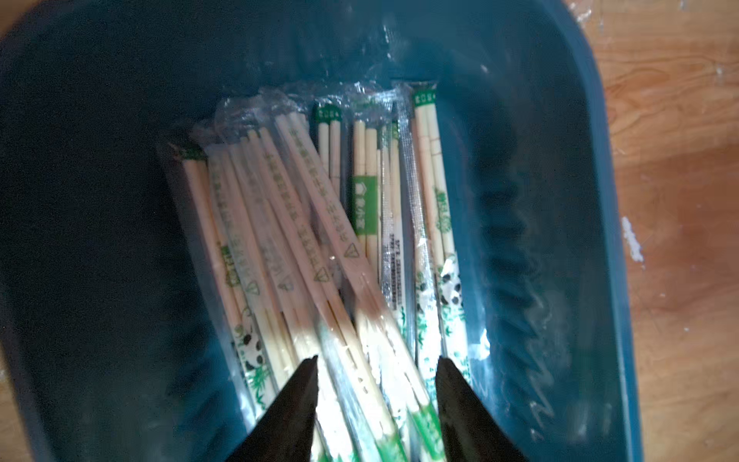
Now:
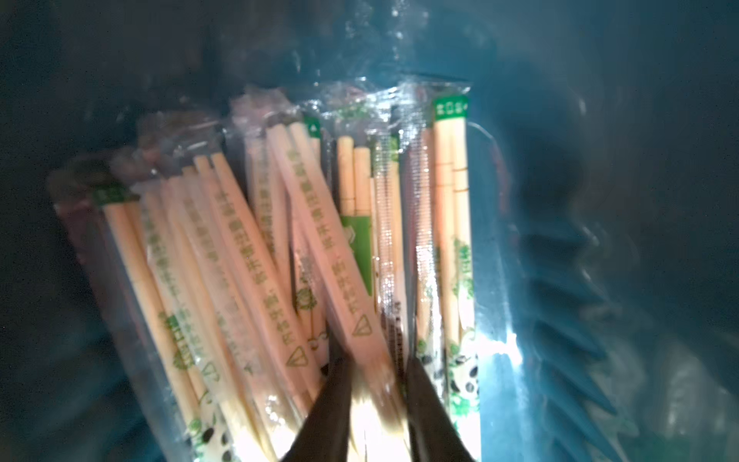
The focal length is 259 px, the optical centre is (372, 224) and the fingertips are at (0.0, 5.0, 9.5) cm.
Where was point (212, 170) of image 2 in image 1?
[259, 139]
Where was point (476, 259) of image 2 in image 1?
[451, 206]
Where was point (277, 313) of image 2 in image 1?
[307, 242]
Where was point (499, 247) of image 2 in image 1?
[464, 206]
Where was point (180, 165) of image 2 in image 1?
[239, 135]
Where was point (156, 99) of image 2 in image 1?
[225, 87]
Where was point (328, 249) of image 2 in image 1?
[322, 197]
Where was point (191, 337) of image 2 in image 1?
[239, 261]
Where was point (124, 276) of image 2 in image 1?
[195, 214]
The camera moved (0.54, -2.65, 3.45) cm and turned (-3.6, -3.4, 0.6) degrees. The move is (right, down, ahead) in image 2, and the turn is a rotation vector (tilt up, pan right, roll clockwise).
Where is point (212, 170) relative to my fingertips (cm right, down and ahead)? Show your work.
Match in image 1: (259, 139)
Lens distortion: small
Without the rotation = (259, 139) rotated by (3.6, 3.4, -0.6) degrees = (274, 124)
Parallax in x = 274 - 212 = 62 px
Pixels from centre = 274 - 372 = -98 px
Depth = (focal length × move right - pixels from centre × move ahead) / parallax = (259 × 0.54 - (-98) × 3.45) / 62 = (139.86 - (-338.1)) / 62 = 477.96 / 62 = 7.7 cm
Right of the camera = (x - centre x) × depth / focal length = (212 - 372) × 7.7 / 259 = -4.8 cm
Down from the camera = (y - centre y) × depth / focal length = (170 - 224) × 7.7 / 259 = -1.6 cm
Offset = (right, down, depth) - fingertips = (-4.8, -1.6, 7.7) - (0.0, 5.0, 9.5) = (-4.8, -6.6, -1.8) cm
Between the fingers? no
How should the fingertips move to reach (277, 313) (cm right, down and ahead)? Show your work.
Match in image 1: (307, 242)
Lens distortion: small
Without the rotation = (307, 242) rotated by (3.6, 3.4, -0.6) degrees = (323, 226)
Parallax in y = 226 - 313 = -87 px
Pixels from centre = 226 - 224 = 2 px
Depth = (focal length × move down - pixels from centre × move ahead) / parallax = (259 × (-2.65) - 2 × 3.45) / (-87) = (-686.35 - 6.9) / (-87) = -693.25 / (-87) = 8.0 cm
Right of the camera = (x - centre x) × depth / focal length = (277 - 372) × 8.0 / 259 = -2.9 cm
Down from the camera = (y - centre y) × depth / focal length = (313 - 224) × 8.0 / 259 = 2.7 cm
Offset = (right, down, depth) - fingertips = (-2.9, 2.7, 8.0) - (0.0, 5.0, 9.5) = (-2.9, -2.3, -1.5) cm
Between the fingers? no
